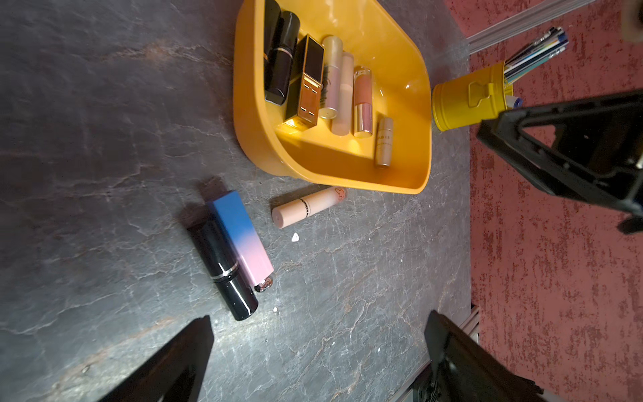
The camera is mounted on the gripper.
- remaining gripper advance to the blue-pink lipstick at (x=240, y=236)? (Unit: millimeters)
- Close to 76 mm.
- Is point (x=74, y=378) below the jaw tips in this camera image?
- Yes.
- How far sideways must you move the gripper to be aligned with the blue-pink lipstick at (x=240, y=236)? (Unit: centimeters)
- 5.8 cm left, roughly.
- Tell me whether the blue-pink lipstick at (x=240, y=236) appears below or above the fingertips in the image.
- The blue-pink lipstick at (x=240, y=236) appears above the fingertips in the image.
